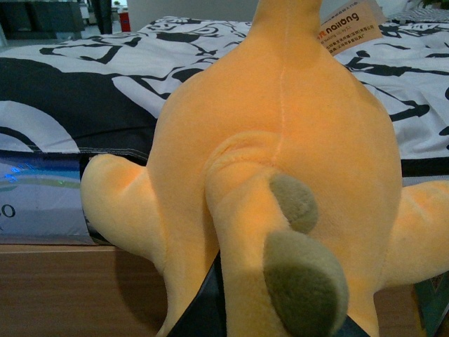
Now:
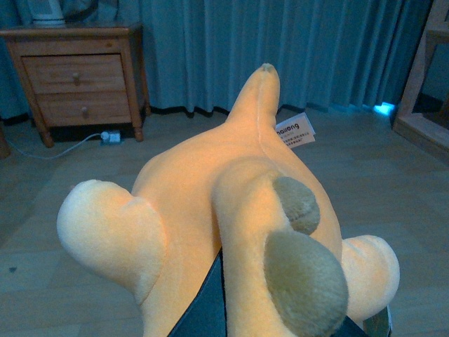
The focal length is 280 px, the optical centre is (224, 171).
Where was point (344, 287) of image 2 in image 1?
on the gripper
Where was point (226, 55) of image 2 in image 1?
hidden
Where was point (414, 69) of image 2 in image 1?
hidden
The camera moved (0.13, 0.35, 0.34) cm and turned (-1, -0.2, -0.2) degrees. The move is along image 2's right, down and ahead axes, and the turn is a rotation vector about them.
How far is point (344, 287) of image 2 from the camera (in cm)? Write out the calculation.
Match in image 1: it moves with the camera, so can't triangulate
Estimated depth ≈ 5.3 cm
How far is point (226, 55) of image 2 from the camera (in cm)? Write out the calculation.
Match in image 1: hidden, so can't triangulate
Estimated depth ≈ 150.2 cm
